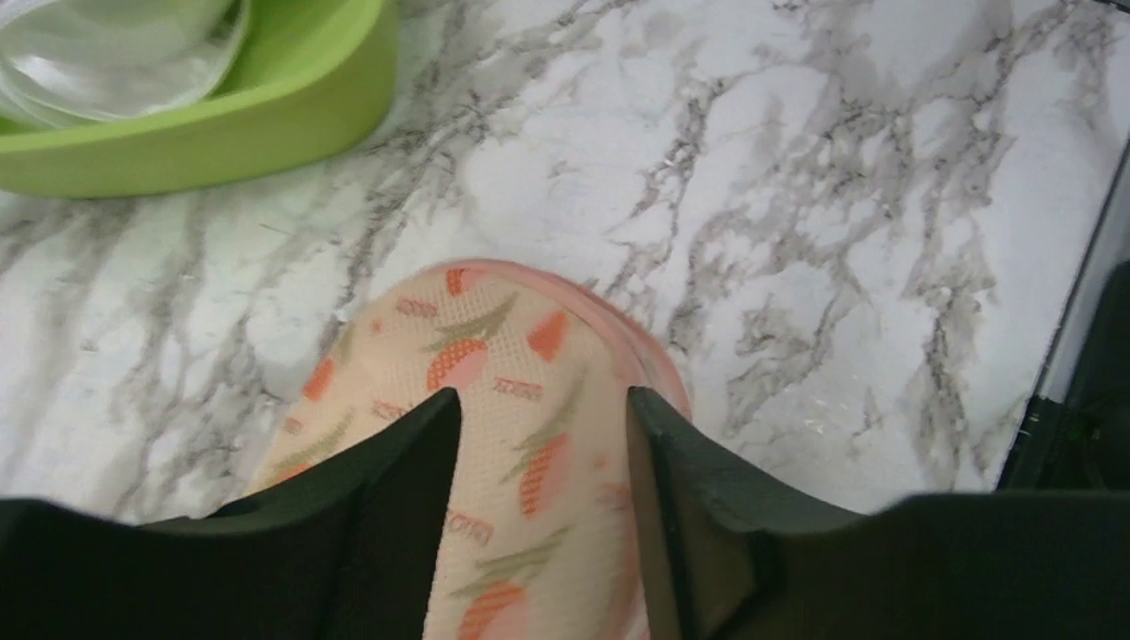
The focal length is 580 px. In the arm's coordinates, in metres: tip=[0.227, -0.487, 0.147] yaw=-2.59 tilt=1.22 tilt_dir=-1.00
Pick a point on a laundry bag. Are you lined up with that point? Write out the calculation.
Laundry bag: at (513, 334)
Where the gripper would land if it went straight down: (558, 443)
Error right in the picture ≈ -0.019 m
Error up in the picture ≈ 0.046 m
Picture right, in the arm's axes = (cos(yaw), sin(yaw)) = (cos(-2.59), sin(-2.59)) = (-0.852, -0.524)
Picture up, in the arm's axes = (-sin(yaw), cos(yaw)) = (0.524, -0.852)
Move = error right × picture right + error up × picture up = -0.019 × (-0.852, -0.524) + 0.046 × (0.524, -0.852) = (0.040, -0.029) m
Goal = tip + move = (0.227, -0.487) + (0.040, -0.029) = (0.267, -0.516) m
Length of the move = √(0.040² + (-0.029)²) = 0.049 m
Lined up (within 0.02 m)? 0.049 ≥ 0.02, so no
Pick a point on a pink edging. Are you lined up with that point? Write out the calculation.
Pink edging: at (642, 343)
Where the gripper would land if it went straight down: (558, 443)
Error right in the picture ≈ 0.037 m
Error up in the picture ≈ 0.051 m
Picture right, in the arm's axes = (cos(yaw), sin(yaw)) = (cos(-2.59), sin(-2.59)) = (-0.852, -0.524)
Picture up, in the arm's axes = (-sin(yaw), cos(yaw)) = (0.524, -0.852)
Move = error right × picture right + error up × picture up = 0.037 × (-0.852, -0.524) + 0.051 × (0.524, -0.852) = (-0.005, -0.063) m
Goal = tip + move = (0.227, -0.487) + (-0.005, -0.063) = (0.222, -0.550) m
Length of the move = √((-0.005)² + (-0.063)²) = 0.063 m
Lined up (within 0.02 m)? 0.063 ≥ 0.02, so no
